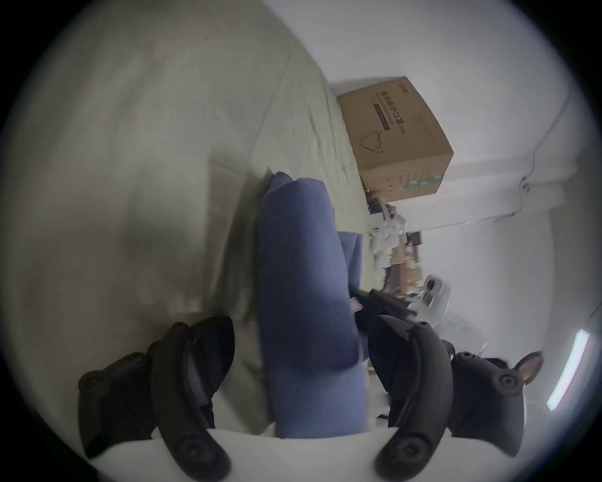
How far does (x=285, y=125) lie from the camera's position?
7.17 inches

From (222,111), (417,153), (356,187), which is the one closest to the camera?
(222,111)

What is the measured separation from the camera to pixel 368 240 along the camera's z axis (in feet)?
2.124

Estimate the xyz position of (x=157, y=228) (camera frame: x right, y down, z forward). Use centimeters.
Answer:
(-6.3, -0.6, 6.2)

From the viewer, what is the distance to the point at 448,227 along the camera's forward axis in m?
2.313

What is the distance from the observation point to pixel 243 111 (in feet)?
0.390

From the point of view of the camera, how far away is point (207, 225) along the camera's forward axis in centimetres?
8.7

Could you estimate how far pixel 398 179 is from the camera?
83.3 centimetres

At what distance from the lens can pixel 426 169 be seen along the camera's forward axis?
2.363 ft

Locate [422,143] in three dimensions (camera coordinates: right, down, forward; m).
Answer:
(0.572, -0.466, 0.633)

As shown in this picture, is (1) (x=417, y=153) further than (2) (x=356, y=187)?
Yes

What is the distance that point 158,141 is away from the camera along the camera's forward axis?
0.060 metres

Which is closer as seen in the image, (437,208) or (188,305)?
(188,305)

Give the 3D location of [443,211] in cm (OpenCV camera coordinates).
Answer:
(230.1, -50.0, 227.1)

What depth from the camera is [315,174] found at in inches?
9.33

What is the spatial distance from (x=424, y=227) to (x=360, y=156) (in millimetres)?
2360

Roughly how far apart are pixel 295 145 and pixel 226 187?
13.5 cm

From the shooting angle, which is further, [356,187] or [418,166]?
[418,166]

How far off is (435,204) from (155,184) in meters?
3.266

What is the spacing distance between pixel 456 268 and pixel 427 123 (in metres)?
2.710

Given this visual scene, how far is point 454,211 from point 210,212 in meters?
3.321

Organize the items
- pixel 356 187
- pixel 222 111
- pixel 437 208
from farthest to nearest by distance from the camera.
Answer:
pixel 437 208 → pixel 356 187 → pixel 222 111

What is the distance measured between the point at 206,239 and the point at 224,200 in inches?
1.04
